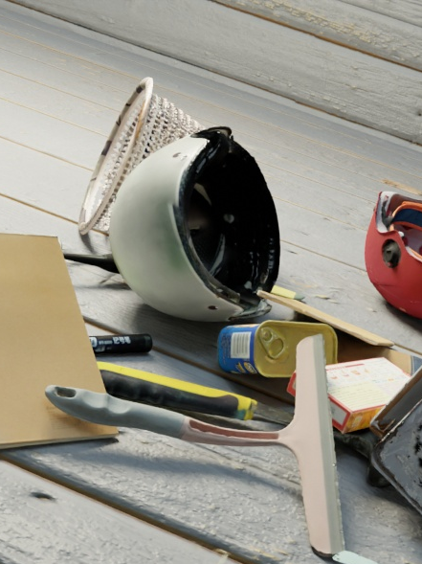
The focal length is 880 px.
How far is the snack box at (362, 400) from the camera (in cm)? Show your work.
Endpoints: (326, 376), (410, 376)
Physical size ~ 8.4 cm
Apparent size = 410 - 326 = 84 px
Distance = focal length * physical size / apparent size = 880 * 8.4 / 84 = 88.0 cm
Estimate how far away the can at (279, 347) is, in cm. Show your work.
Endpoints: (217, 349), (337, 349)
Physical size ~ 12.6 cm
Apparent size = 337 - 217 = 120 px
Distance = focal length * physical size / apparent size = 880 * 12.6 / 120 = 92.4 cm
